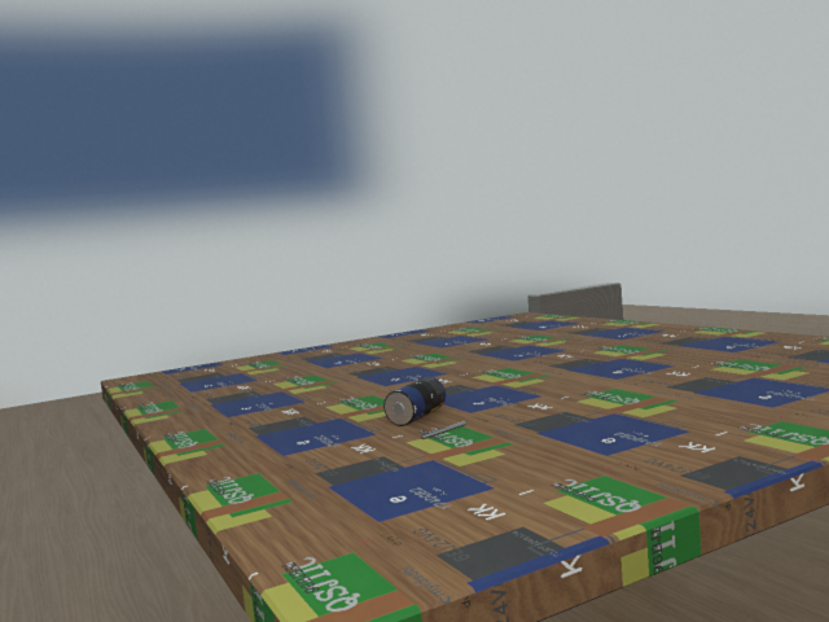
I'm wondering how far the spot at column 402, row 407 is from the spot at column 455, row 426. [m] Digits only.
0.05
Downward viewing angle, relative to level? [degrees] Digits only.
6
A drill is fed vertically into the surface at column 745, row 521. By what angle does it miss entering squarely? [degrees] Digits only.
90
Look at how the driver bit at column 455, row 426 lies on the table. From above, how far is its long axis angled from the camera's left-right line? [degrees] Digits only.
41
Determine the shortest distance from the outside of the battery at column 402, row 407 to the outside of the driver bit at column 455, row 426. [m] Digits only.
0.03
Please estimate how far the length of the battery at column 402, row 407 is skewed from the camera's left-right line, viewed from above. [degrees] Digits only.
60
